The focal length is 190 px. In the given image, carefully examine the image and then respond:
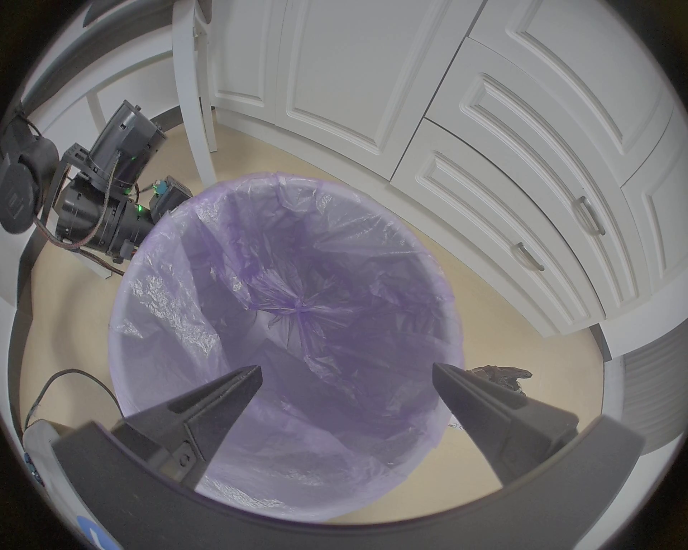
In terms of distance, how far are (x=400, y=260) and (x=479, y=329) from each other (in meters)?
0.435

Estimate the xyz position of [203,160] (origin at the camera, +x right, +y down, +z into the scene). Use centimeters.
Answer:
(-22.5, -18.3, 22.3)

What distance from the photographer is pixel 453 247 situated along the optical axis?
0.480 m

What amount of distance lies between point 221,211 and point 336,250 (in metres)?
0.107

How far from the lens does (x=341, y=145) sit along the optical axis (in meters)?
0.425

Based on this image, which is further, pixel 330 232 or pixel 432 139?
pixel 432 139

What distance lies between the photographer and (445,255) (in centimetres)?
49.3

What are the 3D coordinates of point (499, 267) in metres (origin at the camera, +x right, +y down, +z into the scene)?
(0.434, -0.021, 0.424)

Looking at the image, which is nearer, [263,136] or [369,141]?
[369,141]

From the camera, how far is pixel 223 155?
481 millimetres

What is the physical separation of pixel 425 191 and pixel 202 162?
459 millimetres

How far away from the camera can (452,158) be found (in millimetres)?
310

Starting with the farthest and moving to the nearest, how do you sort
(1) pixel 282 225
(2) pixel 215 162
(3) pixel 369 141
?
(2) pixel 215 162 → (3) pixel 369 141 → (1) pixel 282 225

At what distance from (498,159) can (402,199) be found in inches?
10.05

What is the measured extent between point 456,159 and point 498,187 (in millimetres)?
105

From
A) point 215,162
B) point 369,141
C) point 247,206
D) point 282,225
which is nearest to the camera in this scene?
point 247,206

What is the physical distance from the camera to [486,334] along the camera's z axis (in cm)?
41.2

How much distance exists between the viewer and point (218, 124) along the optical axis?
56.1cm

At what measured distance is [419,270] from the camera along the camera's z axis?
0.140m

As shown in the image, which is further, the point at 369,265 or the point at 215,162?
the point at 215,162

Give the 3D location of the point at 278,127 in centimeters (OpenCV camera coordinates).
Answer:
(-20.3, -46.4, 47.0)

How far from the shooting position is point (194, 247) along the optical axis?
0.394ft

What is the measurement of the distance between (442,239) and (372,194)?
23.7 centimetres
